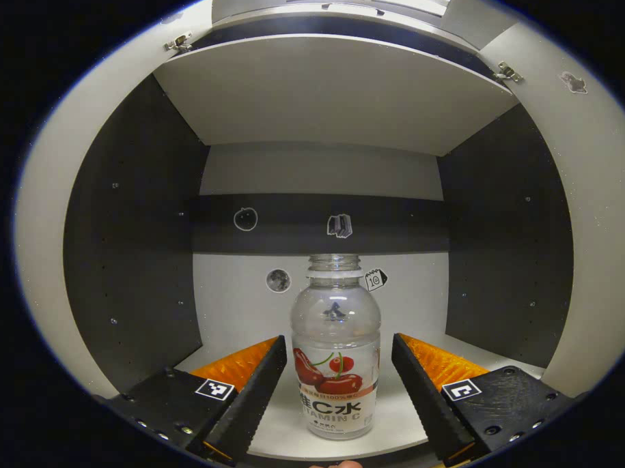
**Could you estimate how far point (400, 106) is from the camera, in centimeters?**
24.9 cm

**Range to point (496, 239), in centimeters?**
23.7 cm

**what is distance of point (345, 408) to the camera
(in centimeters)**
10.0 cm

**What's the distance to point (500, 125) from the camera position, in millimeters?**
195 mm

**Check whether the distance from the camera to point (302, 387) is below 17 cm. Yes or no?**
yes

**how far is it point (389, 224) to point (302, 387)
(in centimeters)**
31.9 cm

